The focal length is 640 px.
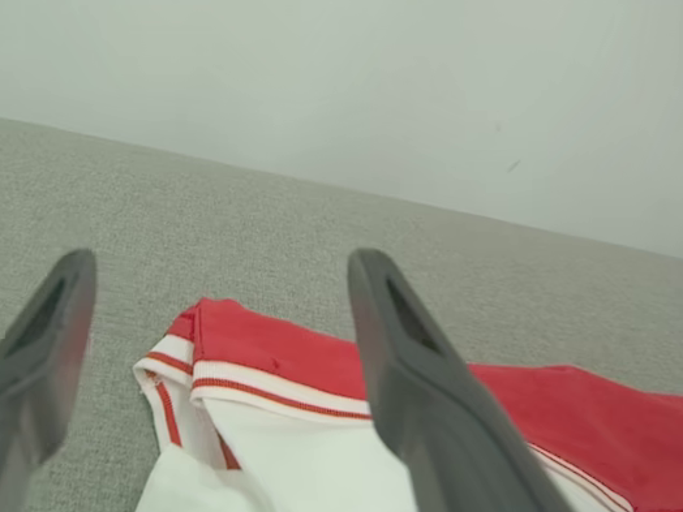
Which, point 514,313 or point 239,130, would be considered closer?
point 514,313

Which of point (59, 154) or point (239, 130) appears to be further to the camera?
point (239, 130)

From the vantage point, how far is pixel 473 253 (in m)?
0.42

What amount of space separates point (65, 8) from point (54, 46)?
0.118ft

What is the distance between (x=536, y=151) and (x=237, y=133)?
0.957ft

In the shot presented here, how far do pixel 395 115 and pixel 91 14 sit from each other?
294 mm

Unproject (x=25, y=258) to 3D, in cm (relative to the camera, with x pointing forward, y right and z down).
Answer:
(27.3, -14.5, 0.2)

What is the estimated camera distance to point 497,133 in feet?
2.11

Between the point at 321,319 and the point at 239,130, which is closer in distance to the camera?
the point at 321,319

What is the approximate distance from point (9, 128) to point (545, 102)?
48.0 cm

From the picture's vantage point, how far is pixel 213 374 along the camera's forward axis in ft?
0.72

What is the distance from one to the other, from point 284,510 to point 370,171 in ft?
1.58

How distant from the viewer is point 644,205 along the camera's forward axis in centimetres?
71.0

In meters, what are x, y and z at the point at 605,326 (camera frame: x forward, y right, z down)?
(0.386, 0.141, 0.038)

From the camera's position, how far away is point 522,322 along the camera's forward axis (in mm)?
359

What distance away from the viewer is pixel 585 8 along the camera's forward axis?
1.956 ft

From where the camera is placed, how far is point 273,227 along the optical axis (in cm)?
36.9

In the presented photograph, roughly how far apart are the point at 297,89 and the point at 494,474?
542 mm

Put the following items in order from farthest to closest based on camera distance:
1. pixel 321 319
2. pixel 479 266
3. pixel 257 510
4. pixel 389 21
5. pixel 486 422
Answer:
pixel 389 21 > pixel 479 266 > pixel 321 319 > pixel 257 510 > pixel 486 422

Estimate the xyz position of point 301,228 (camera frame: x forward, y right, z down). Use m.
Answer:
(0.377, -0.025, -0.016)

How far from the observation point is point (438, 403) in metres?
0.08

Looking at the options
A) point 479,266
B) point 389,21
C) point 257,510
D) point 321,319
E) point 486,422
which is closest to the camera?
point 486,422

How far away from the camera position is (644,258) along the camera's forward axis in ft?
1.76
